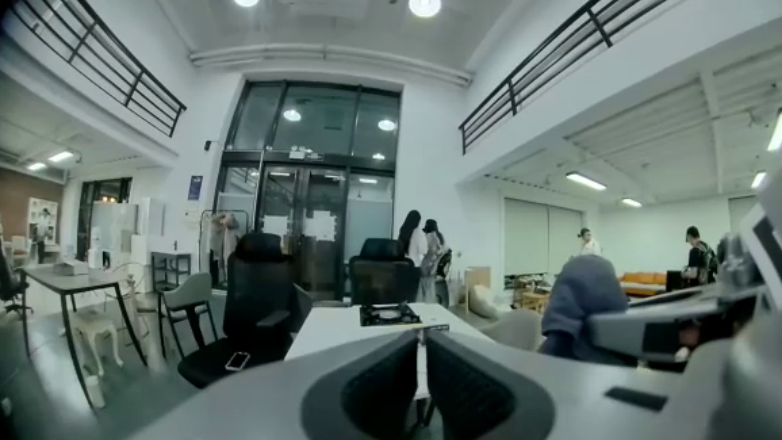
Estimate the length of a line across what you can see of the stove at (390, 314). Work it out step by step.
True size ≈ 20.4 cm
Edges: (360, 316), (414, 313)
Size in pixels = √((414 - 360)² + (316 - 313)²) = 54 px
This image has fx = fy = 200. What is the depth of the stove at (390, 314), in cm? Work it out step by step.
Depth = focal length · true size / size in pixels = 200 · 20.4 / 54 = 75.6 cm
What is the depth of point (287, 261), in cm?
114.9
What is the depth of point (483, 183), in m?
4.21
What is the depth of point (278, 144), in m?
3.30
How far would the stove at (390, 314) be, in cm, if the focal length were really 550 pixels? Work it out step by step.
Depth = focal length · true size / size in pixels = 550 · 20.4 / 54 = 207.8 cm
